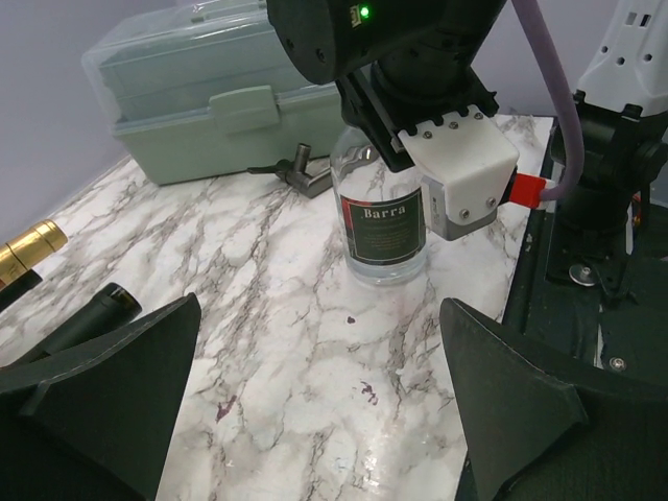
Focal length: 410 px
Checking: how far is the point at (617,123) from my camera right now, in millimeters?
348 millimeters

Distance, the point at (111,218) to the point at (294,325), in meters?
0.398 meters

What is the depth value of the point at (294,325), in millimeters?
433 millimeters

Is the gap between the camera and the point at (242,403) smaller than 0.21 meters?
no

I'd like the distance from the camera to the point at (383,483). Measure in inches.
12.3 inches

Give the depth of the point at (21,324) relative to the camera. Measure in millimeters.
505 millimeters

